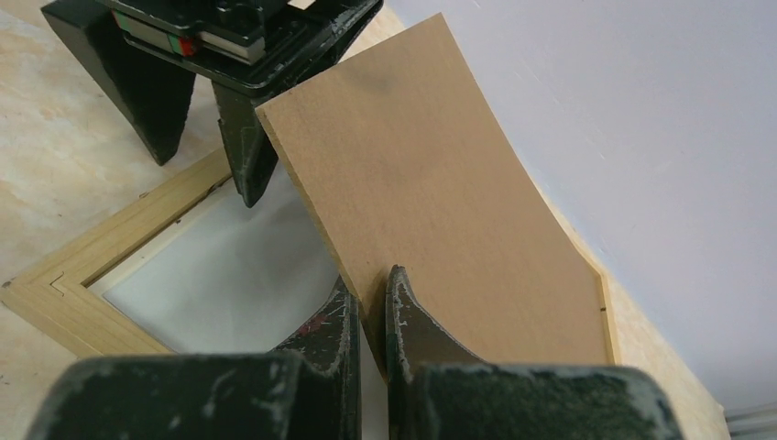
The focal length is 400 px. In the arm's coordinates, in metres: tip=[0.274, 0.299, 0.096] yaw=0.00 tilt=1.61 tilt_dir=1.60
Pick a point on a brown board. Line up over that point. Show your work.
Brown board: at (349, 151)
Going straight down, the gripper lands at: (280, 352)
Gap right in the picture ≈ -0.027 m, after correcting for the viewing angle (in raw pixels, the point is right of the landing spot)
Gap up in the picture ≈ 0.038 m
Picture right, in the arm's axes = (cos(yaw), sin(yaw)) = (cos(0.00), sin(0.00)) = (1.000, 0.000)
Picture up, in the arm's axes = (-sin(yaw), cos(yaw)) = (0.000, 1.000)
Move = gap right × picture right + gap up × picture up = -0.027 × (1.000, 0.000) + 0.038 × (0.000, 1.000) = (-0.027, 0.038) m
New position = tip + move = (0.274, 0.299) + (-0.027, 0.038) = (0.247, 0.337) m
Distance to move = √((-0.027)² + 0.038²) = 0.047 m
Lined up before the move (within 0.02 m)? 0.047 ≥ 0.02, so no
